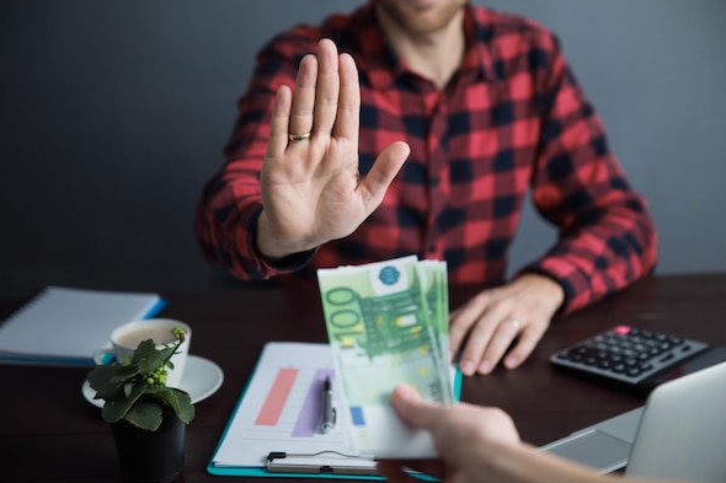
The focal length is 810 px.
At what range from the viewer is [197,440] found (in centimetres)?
98

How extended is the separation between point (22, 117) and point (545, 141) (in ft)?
5.03

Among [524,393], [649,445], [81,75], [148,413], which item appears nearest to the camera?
[649,445]

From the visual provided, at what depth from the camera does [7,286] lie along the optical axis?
8.35ft

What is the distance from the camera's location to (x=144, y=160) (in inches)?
96.7

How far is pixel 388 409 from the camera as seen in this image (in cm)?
78

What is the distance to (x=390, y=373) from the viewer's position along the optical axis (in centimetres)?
83

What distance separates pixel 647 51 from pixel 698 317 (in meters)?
1.44

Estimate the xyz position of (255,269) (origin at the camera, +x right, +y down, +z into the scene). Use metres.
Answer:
(-0.17, 0.04, 1.25)

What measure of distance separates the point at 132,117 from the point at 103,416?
68.2 inches

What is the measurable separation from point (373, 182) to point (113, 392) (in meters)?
0.43

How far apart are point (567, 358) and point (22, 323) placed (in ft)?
2.91

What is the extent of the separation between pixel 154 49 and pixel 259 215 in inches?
53.0

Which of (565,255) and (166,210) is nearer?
(565,255)

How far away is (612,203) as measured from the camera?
1.84 m

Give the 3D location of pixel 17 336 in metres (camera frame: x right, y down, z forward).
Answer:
(-0.55, 0.15, 1.29)

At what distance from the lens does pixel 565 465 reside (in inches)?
23.7

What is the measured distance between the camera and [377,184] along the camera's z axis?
107 cm

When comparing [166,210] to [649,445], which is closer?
[649,445]

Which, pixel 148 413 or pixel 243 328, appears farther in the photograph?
pixel 243 328

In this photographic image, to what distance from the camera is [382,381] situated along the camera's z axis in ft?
2.66

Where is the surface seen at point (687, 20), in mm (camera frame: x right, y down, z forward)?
(1028, -702, 2562)

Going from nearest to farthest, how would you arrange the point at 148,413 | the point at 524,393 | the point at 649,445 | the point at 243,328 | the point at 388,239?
1. the point at 649,445
2. the point at 148,413
3. the point at 524,393
4. the point at 243,328
5. the point at 388,239
